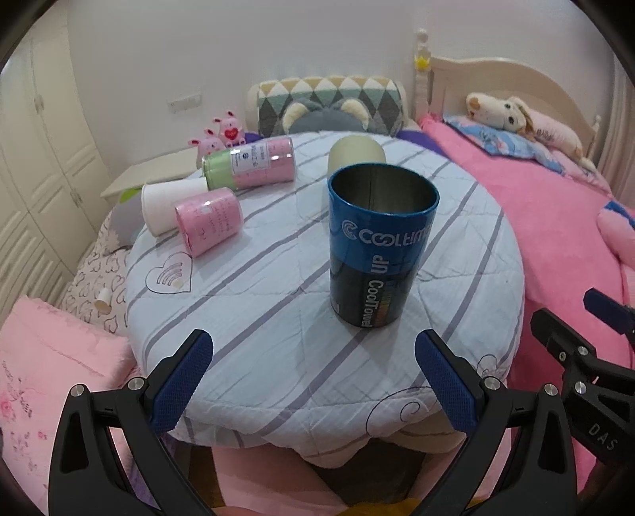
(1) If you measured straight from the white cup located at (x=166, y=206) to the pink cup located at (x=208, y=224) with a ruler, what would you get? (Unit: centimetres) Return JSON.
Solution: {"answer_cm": 7.9}
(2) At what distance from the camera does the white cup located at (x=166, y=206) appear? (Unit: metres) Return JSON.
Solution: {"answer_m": 0.250}
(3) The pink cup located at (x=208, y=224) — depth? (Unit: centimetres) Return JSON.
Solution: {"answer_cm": 22.7}
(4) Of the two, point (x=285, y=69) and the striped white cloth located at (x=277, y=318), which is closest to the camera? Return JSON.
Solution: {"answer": "striped white cloth located at (x=277, y=318)"}
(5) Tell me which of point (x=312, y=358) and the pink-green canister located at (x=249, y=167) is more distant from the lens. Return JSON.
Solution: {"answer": "pink-green canister located at (x=249, y=167)"}
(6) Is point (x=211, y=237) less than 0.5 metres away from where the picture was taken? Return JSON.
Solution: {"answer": true}
